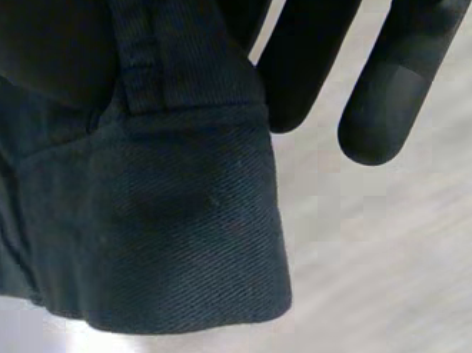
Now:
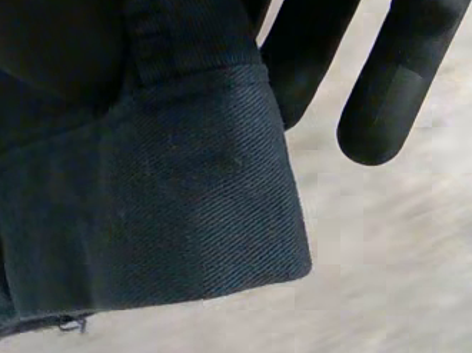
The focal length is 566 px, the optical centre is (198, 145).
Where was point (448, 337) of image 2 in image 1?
out of view
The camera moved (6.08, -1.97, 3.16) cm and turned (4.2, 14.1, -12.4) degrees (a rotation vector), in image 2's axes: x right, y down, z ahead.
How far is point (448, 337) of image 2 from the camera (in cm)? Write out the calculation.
Same point in image 1: out of view, so can't triangulate
Depth ≈ 46.7 cm
